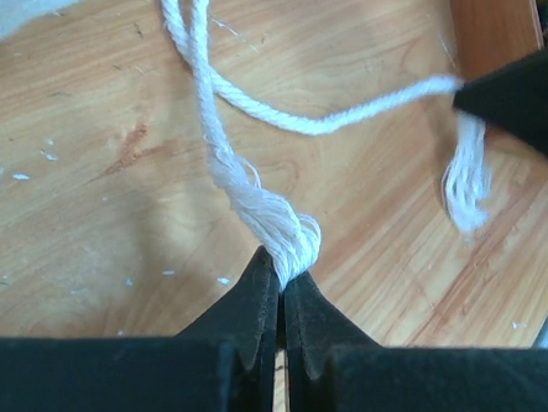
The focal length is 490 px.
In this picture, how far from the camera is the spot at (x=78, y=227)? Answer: ~0.151 metres.
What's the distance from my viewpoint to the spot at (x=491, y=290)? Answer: ~0.267 metres.
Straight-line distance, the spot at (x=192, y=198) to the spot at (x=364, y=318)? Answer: ~0.093 metres.
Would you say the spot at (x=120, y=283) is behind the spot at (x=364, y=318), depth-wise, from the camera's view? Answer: Nope.
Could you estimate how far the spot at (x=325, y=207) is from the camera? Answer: ~0.212 metres.
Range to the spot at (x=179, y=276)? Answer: ~0.167 metres.
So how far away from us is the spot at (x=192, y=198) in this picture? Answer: ~0.176 metres.
